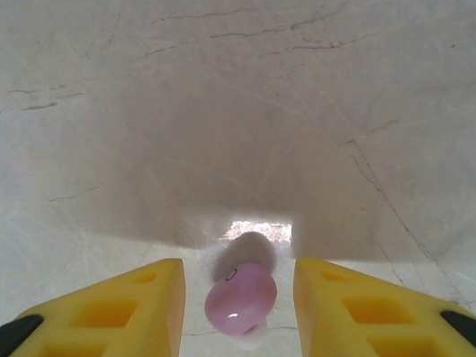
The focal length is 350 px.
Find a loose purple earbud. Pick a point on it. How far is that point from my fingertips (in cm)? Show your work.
Where the fingertips would meet: pixel (238, 276), depth ~ 9.3 cm
Loose purple earbud: pixel (241, 296), depth ~ 9.3 cm
Ahead = object depth - fingertip depth = 9.3 - 9.3 = 0.0 cm
Right of the fingertips ~ 0.1 cm
Down from the fingertips ~ 0.6 cm
Total distance = sqrt(ahead**2 + right**2 + down**2) = sqrt(0.0**2 + 0.1**2 + 0.6**2) = 0.6 cm
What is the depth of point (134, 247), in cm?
10.5
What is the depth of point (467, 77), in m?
0.08
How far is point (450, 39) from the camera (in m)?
0.08
